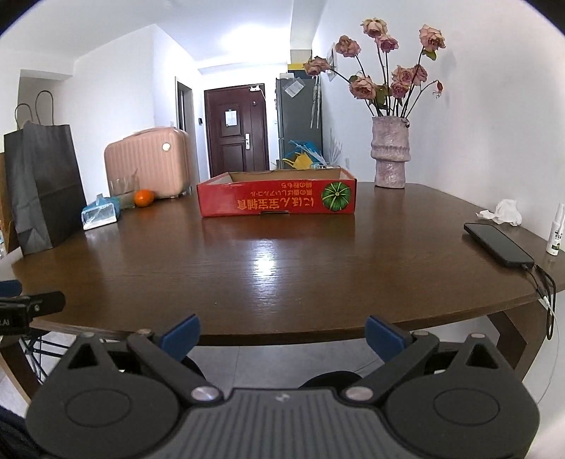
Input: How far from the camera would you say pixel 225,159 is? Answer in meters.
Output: Approximately 4.76 m
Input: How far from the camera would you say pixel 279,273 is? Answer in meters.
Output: Approximately 0.30 m
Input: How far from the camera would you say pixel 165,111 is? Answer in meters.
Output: Approximately 2.77 m
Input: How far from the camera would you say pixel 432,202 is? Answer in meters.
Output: Approximately 0.61 m
